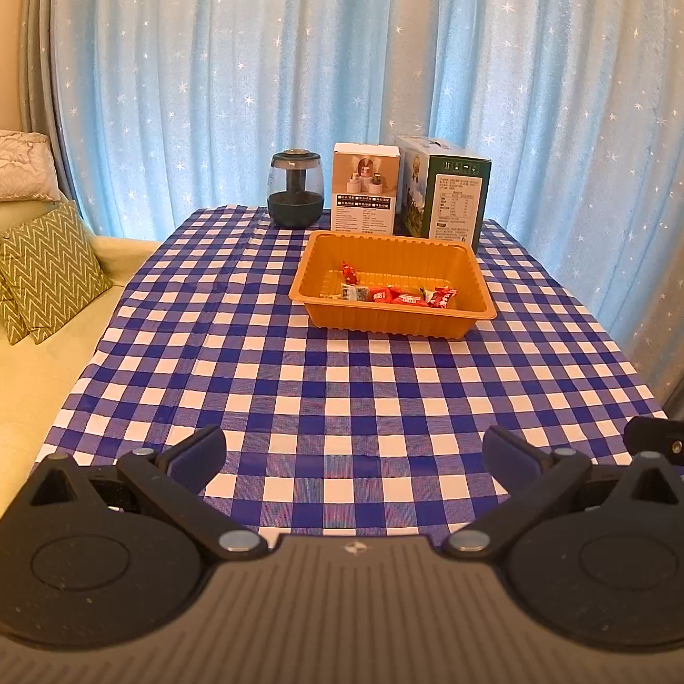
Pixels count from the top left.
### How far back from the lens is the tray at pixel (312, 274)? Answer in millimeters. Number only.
591

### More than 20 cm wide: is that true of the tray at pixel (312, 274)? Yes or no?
Yes

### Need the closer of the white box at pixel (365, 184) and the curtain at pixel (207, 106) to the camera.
white box

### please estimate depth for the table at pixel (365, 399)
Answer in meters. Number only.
0.453

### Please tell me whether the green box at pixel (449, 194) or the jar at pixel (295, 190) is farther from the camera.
jar

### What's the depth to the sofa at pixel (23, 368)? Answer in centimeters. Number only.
86.6

